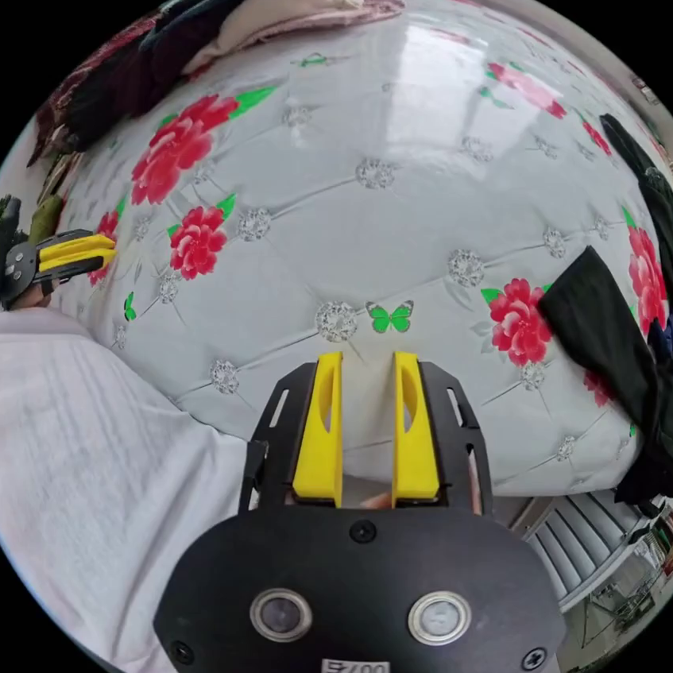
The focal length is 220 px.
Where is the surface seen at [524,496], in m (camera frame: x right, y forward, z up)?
(0.163, 0.116, -0.136)

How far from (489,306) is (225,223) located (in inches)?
7.35

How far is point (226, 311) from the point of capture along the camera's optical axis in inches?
5.54

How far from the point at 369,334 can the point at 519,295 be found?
10.9 centimetres

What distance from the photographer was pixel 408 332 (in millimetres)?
127

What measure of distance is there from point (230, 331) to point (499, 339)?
6.95 inches

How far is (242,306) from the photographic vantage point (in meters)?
0.139

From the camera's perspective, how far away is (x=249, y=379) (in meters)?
0.140

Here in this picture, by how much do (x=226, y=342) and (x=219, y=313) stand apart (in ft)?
0.067

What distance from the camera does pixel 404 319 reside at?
0.416 ft

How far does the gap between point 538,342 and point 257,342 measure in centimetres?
19.1

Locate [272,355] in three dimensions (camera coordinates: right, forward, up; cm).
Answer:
(-4.0, 13.7, -1.1)

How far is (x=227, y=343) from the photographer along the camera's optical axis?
141mm

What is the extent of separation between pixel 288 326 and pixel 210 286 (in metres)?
0.064

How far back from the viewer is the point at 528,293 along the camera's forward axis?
11.5 cm

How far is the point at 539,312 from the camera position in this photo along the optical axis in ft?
0.374

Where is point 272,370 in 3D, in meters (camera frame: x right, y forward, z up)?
(-0.040, 0.137, -0.021)

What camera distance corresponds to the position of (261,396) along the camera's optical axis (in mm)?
139
